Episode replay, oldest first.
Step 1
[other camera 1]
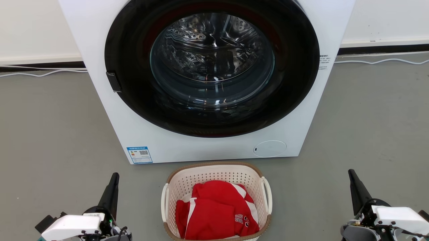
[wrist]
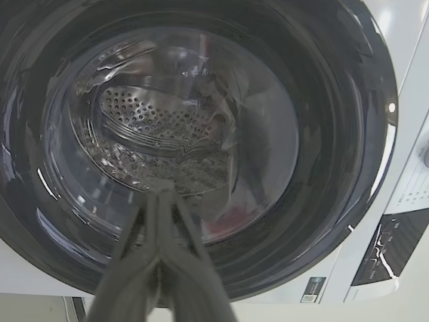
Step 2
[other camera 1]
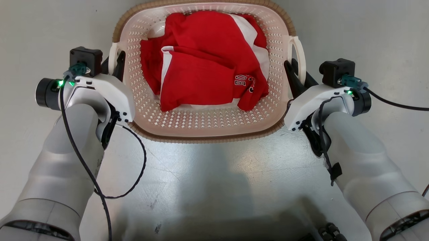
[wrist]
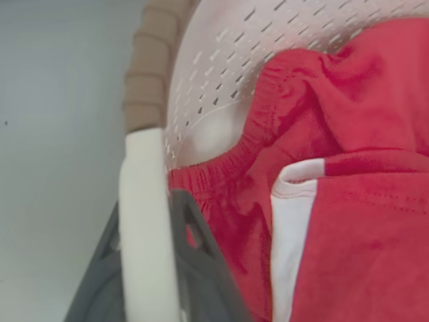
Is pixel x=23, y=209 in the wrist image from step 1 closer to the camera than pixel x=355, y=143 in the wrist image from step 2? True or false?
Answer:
false
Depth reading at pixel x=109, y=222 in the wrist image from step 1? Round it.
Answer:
51 cm
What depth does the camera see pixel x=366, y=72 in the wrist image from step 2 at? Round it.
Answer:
19 cm
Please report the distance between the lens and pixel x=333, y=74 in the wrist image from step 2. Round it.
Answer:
19 cm
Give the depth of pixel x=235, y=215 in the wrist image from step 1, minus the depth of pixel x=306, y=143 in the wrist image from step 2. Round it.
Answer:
32 cm
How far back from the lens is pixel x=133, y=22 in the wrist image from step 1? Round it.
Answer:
37 cm
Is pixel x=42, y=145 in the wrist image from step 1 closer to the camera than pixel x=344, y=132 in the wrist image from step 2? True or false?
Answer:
false
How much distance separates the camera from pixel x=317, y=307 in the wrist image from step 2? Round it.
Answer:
16 cm
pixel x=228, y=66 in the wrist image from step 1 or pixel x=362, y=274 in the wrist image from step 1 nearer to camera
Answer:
pixel x=228, y=66 in the wrist image from step 1
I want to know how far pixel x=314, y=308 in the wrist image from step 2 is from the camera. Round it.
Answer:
16 cm
